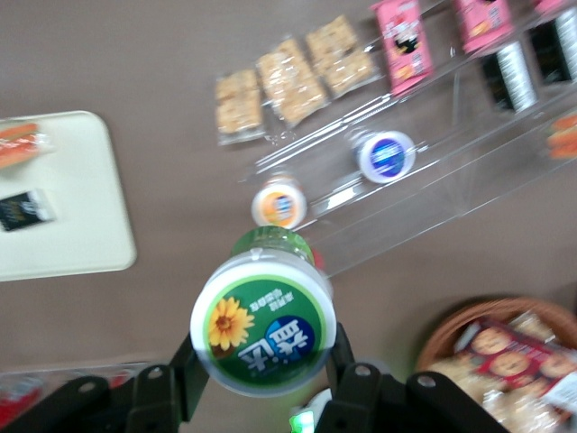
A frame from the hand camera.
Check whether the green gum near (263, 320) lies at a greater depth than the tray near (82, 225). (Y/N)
N
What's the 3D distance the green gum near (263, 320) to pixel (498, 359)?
roughly 562mm
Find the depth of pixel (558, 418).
roughly 581mm
